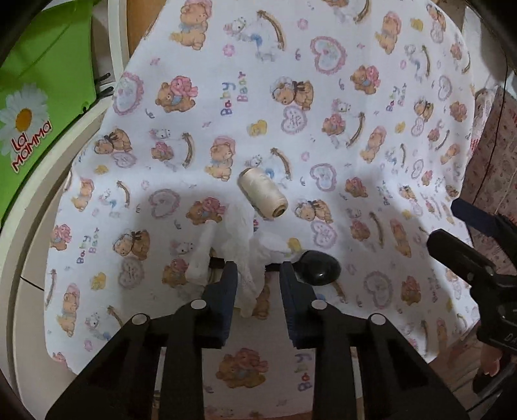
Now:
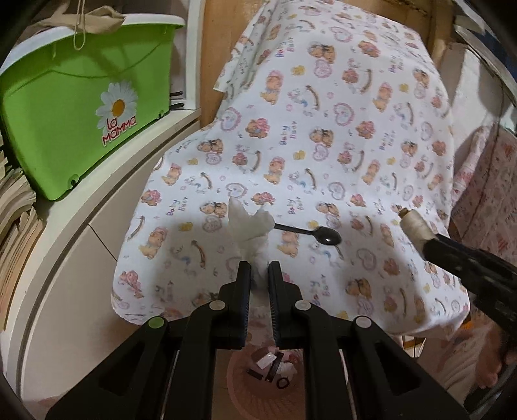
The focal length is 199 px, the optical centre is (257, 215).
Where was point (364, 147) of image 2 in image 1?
[365, 107]
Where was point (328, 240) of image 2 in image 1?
[320, 275]
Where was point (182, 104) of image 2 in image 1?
[111, 88]
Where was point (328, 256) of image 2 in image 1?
hidden
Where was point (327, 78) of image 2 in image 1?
[294, 0]
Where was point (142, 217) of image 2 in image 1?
[53, 271]
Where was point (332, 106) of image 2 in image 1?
[309, 42]
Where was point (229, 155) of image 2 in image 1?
[145, 149]
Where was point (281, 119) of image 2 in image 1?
[218, 72]
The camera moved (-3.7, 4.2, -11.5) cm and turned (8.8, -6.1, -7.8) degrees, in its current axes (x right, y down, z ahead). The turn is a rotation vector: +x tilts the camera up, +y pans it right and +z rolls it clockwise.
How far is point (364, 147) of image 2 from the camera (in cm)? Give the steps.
In image 1: (365, 107)
Lens distortion: too large to triangulate
Estimated depth ≈ 26.7 cm
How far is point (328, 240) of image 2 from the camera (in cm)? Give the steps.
In image 1: (320, 275)
Lens distortion: small
Without the rotation = (320, 275) rotated by (-8.8, 6.1, 7.8) degrees = (337, 324)
Parallax in y = 324 − 240 = 84 px
Pixels from centre = 324 − 215 = 109 px
Depth = (focal length × move down − pixels from centre × move ahead) / parallax = (199 × 4.2 − 109 × (-11.5)) / 84 = (835.8 − (-1253.5)) / 84 = 2089.3 / 84 = 24.9 cm
